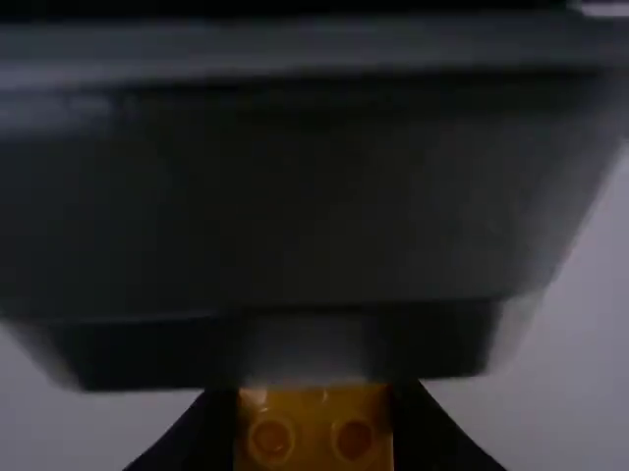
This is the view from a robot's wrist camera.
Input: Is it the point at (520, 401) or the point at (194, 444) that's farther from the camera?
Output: the point at (520, 401)
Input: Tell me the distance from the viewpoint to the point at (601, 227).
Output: 148mm
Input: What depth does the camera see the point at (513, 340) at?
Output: 140mm
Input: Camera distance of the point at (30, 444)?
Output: 136mm
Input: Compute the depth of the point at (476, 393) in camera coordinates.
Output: 136mm
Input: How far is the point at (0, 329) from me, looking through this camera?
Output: 145mm
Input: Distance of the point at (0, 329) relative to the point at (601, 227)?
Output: 234mm
